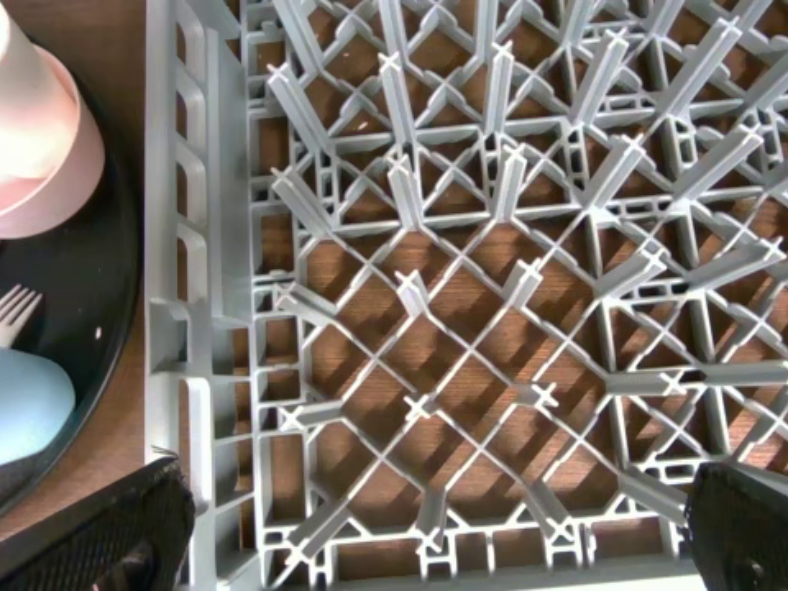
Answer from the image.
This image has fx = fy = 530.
if the hand moves 10 centimeters straight ahead, does it still fall short of the pink bowl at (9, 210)
(yes/no)

yes

Which side of the fingers is the pink bowl on, and how far over?

left 22.9 centimeters

